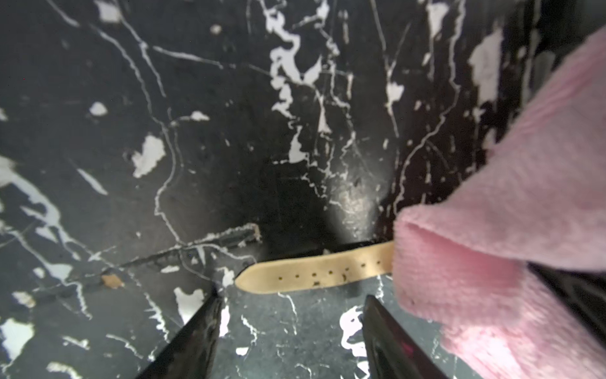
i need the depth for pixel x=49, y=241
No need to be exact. Around 3 inches.
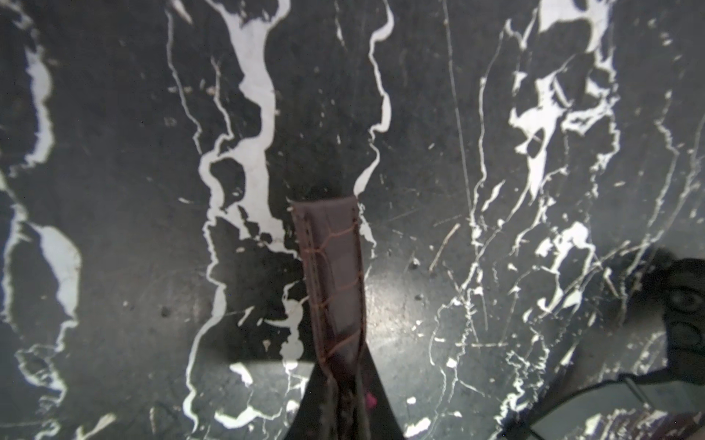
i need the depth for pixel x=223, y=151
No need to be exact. Around 3 inches.
